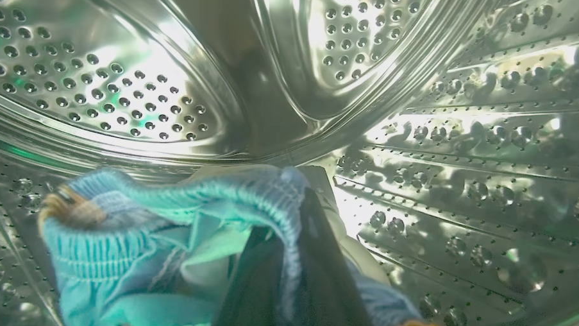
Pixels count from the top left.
From the viewpoint of this photo, the spot at x=347, y=124 is 286 millimeters away.
From the spot at x=361, y=92 to the spot at x=320, y=111 it is 40 millimeters.
Relative to the camera, the spot at x=437, y=42 sits at a depth of 240 millimeters.
From the viewpoint of this photo, the spot at x=449, y=77 is 236 millimeters away.
The depth at the spot at x=388, y=118 is 273 millimeters.
The camera sees the spot at x=425, y=52 at a depth of 247 millimeters.
